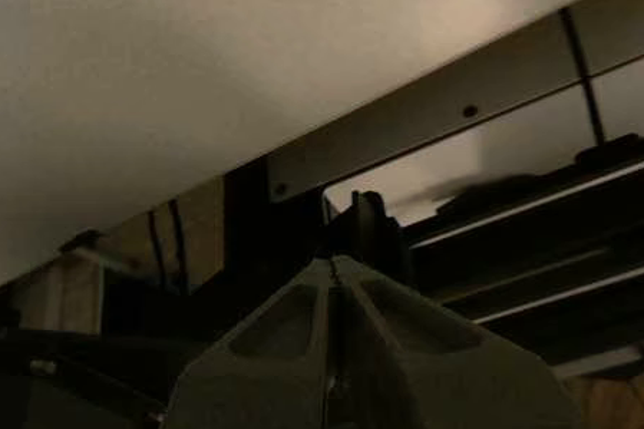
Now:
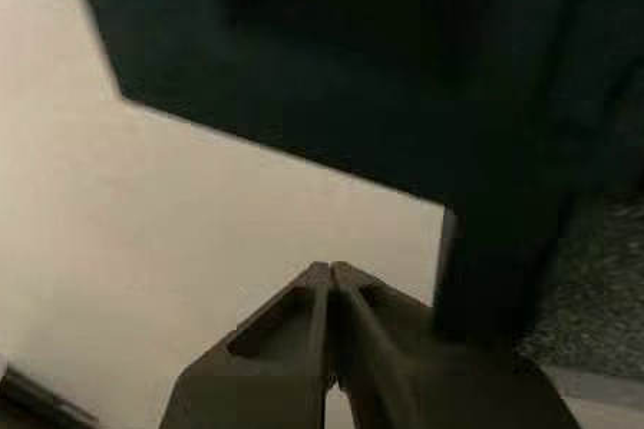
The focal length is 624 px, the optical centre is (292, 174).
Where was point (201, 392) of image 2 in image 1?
on the gripper
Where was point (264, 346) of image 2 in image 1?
on the gripper
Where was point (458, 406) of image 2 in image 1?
on the gripper
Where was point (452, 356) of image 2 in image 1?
on the gripper
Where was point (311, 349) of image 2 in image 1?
on the gripper
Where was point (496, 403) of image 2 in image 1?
on the gripper
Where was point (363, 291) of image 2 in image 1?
on the gripper
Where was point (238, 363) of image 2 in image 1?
on the gripper
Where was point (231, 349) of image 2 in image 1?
on the gripper
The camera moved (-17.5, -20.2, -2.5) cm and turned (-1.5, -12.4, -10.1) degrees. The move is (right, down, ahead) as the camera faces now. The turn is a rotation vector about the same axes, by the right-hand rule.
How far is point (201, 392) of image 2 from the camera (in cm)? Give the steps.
In image 1: it moves with the camera, so can't triangulate
Depth by eye ~ 7.9 cm
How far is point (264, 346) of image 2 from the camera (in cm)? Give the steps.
In image 1: it moves with the camera, so can't triangulate
Depth by eye ~ 9.5 cm
